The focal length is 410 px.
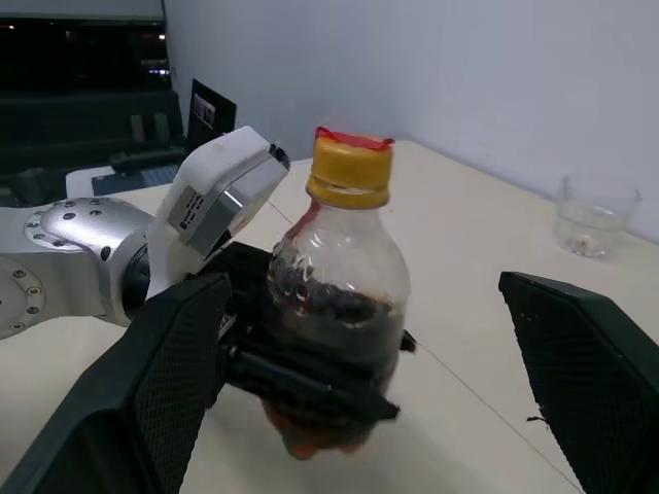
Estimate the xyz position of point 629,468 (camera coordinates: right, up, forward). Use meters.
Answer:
(0.046, -0.033, 0.062)

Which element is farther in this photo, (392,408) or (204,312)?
(392,408)

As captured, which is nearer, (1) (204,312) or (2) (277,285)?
(1) (204,312)

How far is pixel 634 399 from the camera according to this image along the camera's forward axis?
0.060 meters

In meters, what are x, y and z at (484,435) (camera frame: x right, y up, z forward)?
(0.112, -0.129, 0.285)

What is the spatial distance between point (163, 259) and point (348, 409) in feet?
0.300

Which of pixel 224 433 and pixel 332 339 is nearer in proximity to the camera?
pixel 332 339

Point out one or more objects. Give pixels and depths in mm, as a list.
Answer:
- drink (341, 319): 148 mm

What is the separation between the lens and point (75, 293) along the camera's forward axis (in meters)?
0.201

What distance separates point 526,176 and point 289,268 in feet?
2.000

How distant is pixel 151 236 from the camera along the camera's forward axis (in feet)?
0.508

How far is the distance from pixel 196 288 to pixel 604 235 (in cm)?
53.0

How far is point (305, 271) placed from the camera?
0.150m

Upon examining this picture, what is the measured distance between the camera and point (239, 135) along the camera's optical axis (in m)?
0.152

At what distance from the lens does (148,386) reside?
61 millimetres

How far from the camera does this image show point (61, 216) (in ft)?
0.660

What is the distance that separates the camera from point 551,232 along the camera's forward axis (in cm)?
53.7

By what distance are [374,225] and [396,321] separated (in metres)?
0.040
